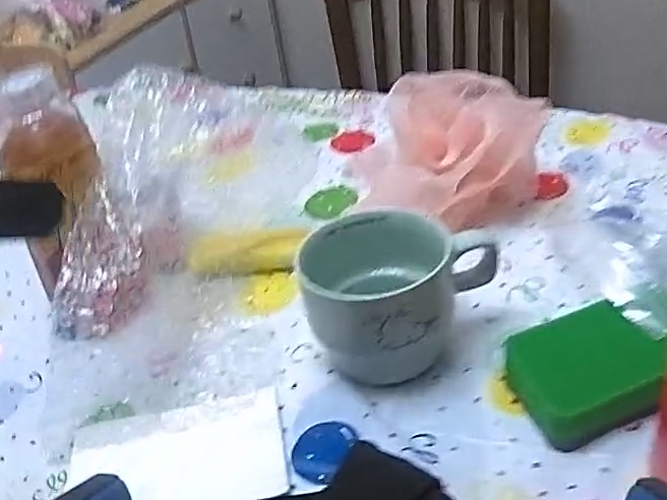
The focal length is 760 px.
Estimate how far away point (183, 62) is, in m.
1.177
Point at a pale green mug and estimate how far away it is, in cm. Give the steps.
Pixel: (377, 267)
Edges: (363, 382), (411, 212)
Size in the image = √((411 − 363)² + (382 − 212)²) = 177 px
Actual size ≈ 10.3 cm
Depth = focal length × actual size / size in the image = 760 × 10.3 / 177 = 44.2 cm
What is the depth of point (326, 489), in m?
0.352
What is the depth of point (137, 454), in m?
0.405
